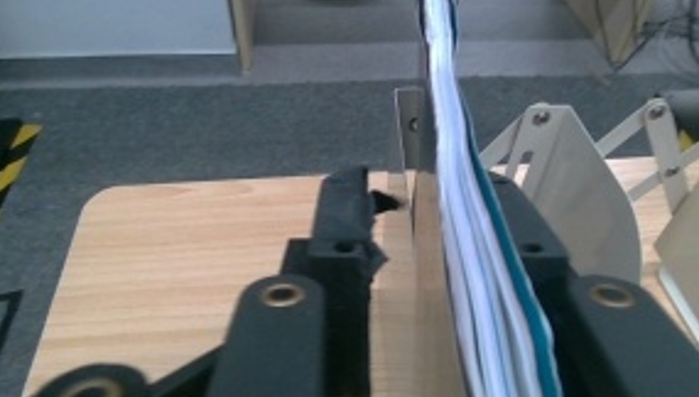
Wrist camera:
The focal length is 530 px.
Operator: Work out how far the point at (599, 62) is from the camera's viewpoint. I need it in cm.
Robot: Looks like 168.9cm.
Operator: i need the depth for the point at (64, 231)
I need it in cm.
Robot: The depth is 120.6cm.
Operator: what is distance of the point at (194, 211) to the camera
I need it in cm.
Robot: Looks like 42.1cm.
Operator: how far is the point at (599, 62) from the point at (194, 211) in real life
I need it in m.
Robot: That's roughly 1.636m.
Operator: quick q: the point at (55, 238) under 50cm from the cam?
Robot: no
